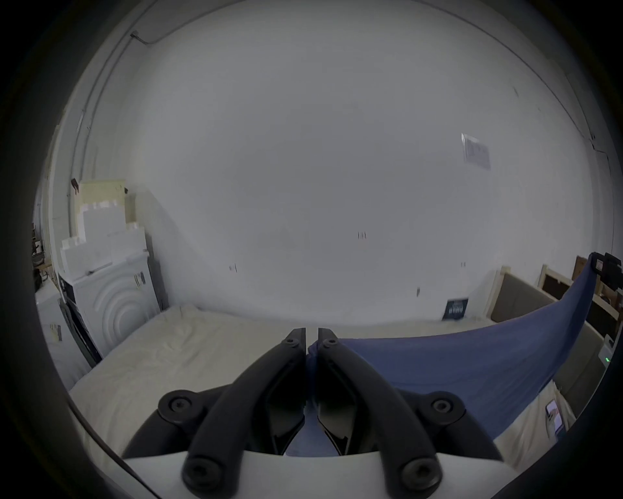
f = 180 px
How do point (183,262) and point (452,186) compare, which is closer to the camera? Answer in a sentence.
Of the two, point (183,262) and point (452,186), the one nearest the camera is point (452,186).

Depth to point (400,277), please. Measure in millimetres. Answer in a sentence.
The z-distance from the camera to point (400,277) is 842 millimeters.

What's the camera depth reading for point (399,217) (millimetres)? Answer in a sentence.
Point (399,217) appears at a camera distance of 779 millimeters.

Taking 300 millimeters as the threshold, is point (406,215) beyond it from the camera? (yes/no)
Yes.

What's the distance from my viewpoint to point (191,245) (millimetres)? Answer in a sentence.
The estimated depth of point (191,245) from the camera is 919 millimeters.

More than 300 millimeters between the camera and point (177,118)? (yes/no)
Yes.

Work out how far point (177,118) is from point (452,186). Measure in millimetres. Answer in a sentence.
distance from point (177,118) to point (452,186) is roughly 1627 millimeters

